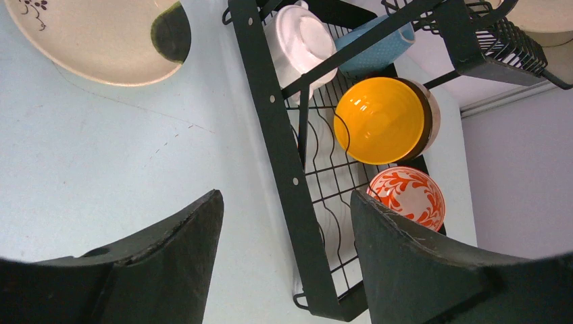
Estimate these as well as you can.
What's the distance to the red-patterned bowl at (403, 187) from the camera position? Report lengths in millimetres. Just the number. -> 454
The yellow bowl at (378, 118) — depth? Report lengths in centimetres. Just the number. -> 43.2
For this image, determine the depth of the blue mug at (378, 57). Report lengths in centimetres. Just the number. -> 43.2
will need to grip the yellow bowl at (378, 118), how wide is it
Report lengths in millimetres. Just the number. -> 125
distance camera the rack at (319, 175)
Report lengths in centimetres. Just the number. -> 39.1
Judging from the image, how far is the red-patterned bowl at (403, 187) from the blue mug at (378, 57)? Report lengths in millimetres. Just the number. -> 203
